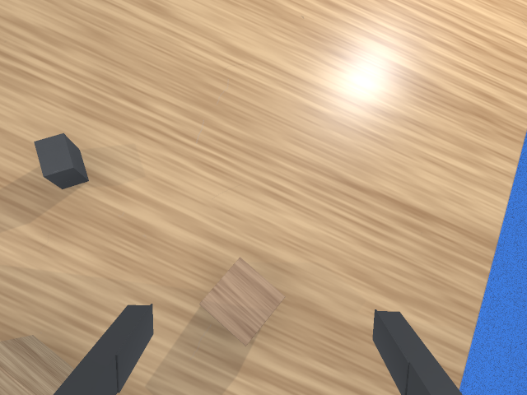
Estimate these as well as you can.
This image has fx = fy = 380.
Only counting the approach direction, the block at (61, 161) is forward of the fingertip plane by 119 mm.
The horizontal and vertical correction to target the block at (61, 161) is 147 mm left and 61 mm up.
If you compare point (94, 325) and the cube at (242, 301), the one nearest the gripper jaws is the cube at (242, 301).
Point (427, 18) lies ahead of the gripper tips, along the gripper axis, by 254 mm.
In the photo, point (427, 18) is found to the right of the gripper.
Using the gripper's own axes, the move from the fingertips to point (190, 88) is 66 mm left, 121 mm up and 192 mm forward.
